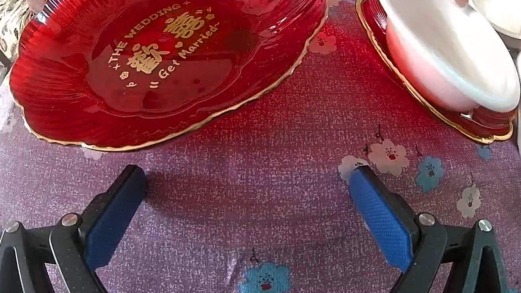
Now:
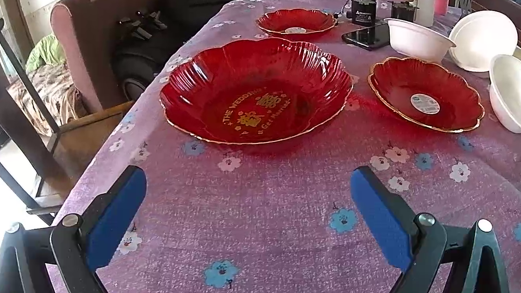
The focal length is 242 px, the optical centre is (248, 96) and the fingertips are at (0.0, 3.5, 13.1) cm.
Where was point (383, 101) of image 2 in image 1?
[377, 48]
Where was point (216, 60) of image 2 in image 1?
out of view
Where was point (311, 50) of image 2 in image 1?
out of view
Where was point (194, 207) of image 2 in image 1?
[50, 218]
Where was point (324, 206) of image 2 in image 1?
[235, 253]
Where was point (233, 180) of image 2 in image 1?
[99, 177]
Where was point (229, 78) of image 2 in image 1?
out of view
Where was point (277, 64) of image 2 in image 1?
out of view
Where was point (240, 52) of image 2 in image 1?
out of view
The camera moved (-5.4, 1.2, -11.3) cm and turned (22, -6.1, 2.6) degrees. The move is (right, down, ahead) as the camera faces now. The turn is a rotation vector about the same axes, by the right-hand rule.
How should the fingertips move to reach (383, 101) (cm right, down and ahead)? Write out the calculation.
Match in image 1: (377, 48)
Lens distortion: too large to triangulate
Depth by eye: about 22.4 cm
Right of the camera: about 14.0 cm
Down from the camera: about 0.5 cm
From the fingertips = (right, down, depth) - fingertips = (14.0, 0.5, 22.4) - (0.0, 3.5, 13.1) = (14.0, -3.0, 9.3) cm
Between the fingers? no
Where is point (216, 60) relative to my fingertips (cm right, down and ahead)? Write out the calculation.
Match in image 1: out of view, so can't triangulate
Depth by eye: about 31.9 cm
Right of the camera = (x - centre x) * depth / focal length = (216 - 248) * 31.9 / 242 = -4.2 cm
Down from the camera = (y - centre y) * depth / focal length = (60 - 96) * 31.9 / 242 = -4.7 cm
From the fingertips = (right, down, depth) - fingertips = (-4.2, -4.7, 31.9) - (0.0, 3.5, 13.1) = (-4.2, -8.2, 18.8) cm
Between the fingers? no
